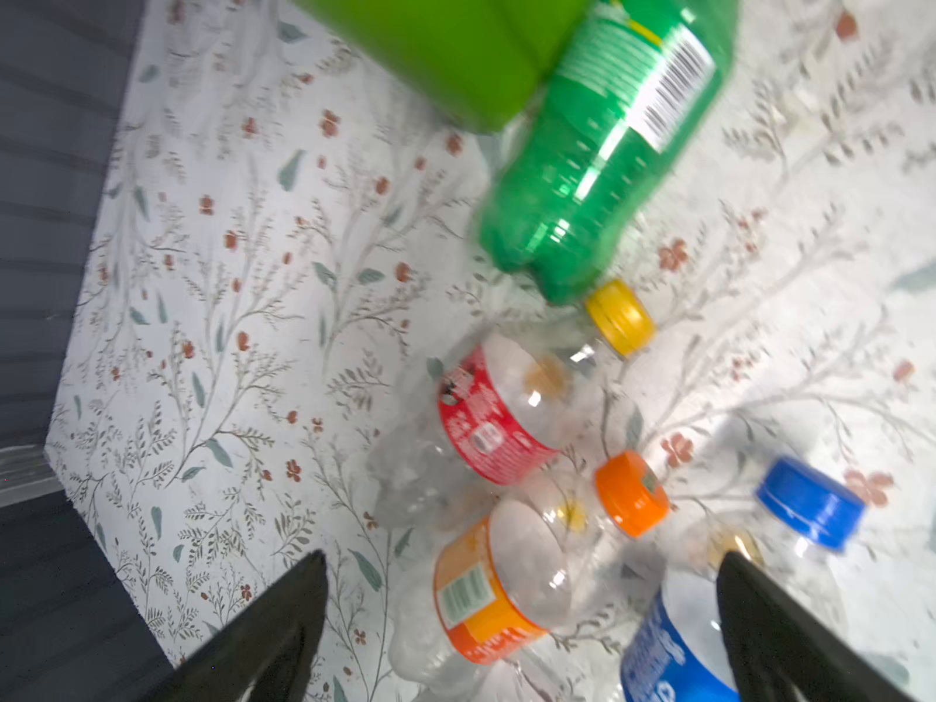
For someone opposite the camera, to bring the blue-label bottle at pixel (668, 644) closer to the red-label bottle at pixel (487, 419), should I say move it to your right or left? right
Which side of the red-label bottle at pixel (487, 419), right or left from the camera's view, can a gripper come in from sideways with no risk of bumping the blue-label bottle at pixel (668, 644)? left
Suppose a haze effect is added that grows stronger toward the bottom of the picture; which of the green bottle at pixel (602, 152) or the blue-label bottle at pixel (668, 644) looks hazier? the blue-label bottle
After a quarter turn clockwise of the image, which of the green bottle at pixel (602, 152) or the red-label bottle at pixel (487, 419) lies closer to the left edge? the red-label bottle
